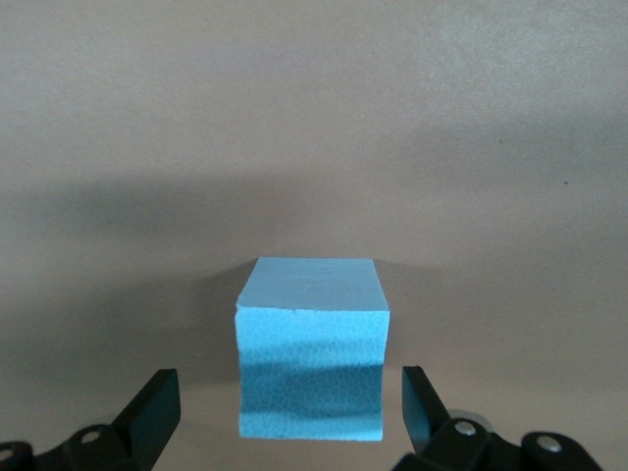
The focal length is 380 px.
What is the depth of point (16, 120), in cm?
17.9
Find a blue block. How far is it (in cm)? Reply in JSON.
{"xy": [313, 343], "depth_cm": 13.1}
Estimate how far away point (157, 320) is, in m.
0.20
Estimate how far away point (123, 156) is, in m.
0.18
